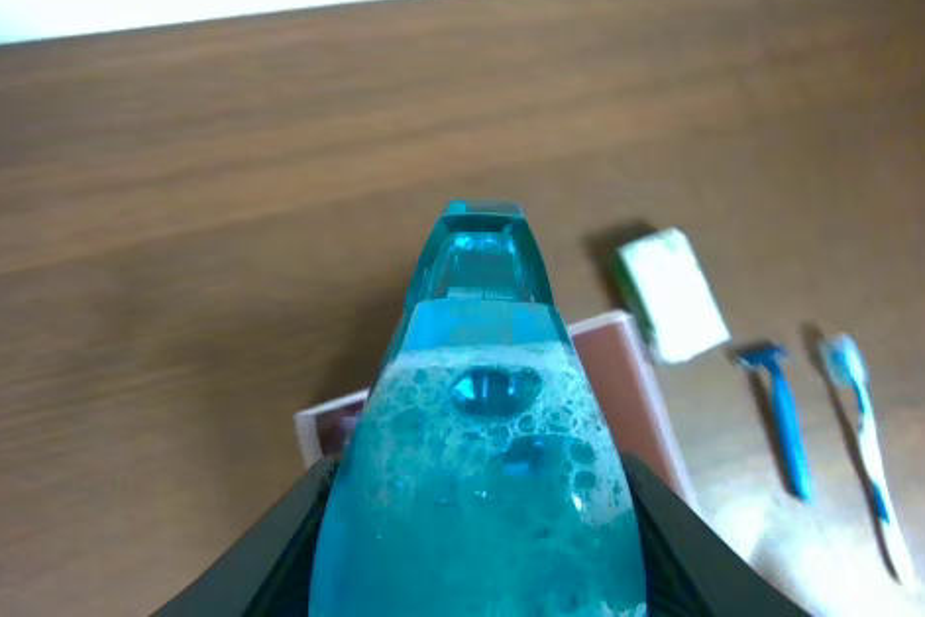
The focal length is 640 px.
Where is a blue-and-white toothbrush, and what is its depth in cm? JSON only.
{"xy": [841, 354], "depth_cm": 49.4}
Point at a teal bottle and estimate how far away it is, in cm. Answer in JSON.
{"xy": [478, 527], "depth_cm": 6.7}
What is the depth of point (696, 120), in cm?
53.1
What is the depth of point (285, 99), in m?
0.447
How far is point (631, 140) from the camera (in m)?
0.511
